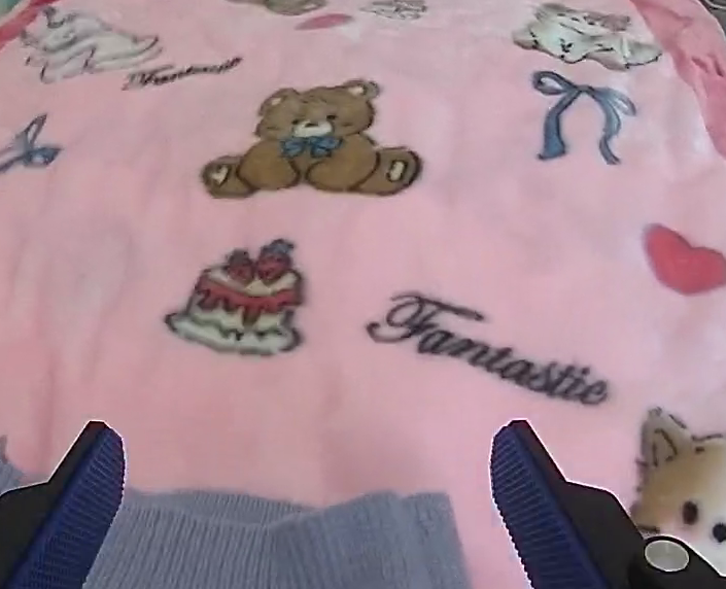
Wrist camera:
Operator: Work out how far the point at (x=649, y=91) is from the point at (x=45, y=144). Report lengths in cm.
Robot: They're about 69 cm apart.
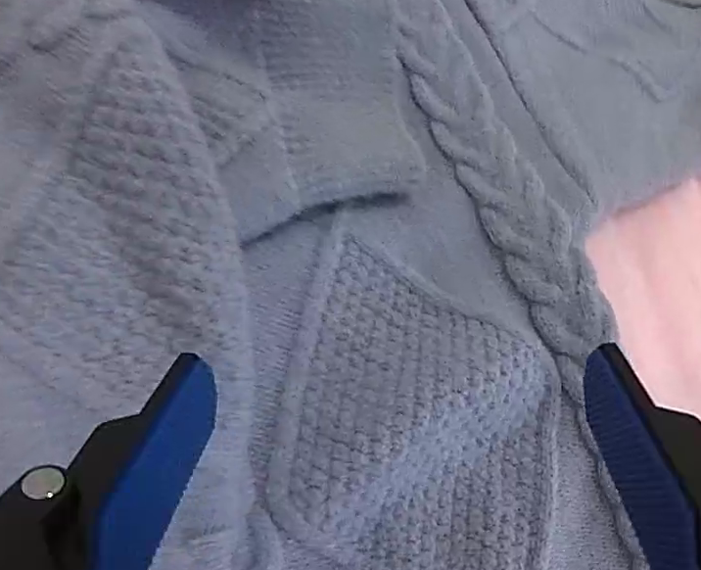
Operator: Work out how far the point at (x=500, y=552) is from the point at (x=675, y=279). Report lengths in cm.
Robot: They're about 18 cm apart.
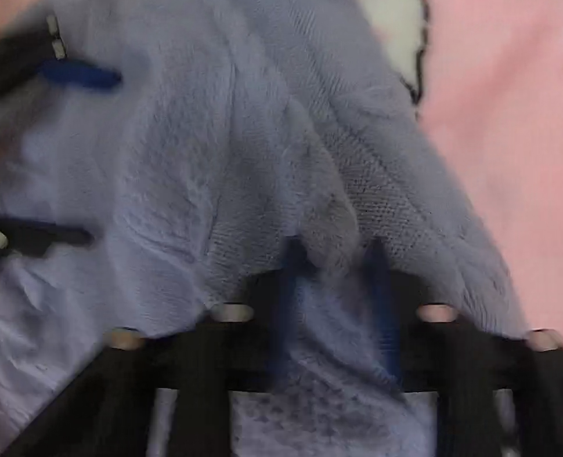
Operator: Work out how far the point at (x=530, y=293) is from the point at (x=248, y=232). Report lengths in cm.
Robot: They're about 16 cm apart.
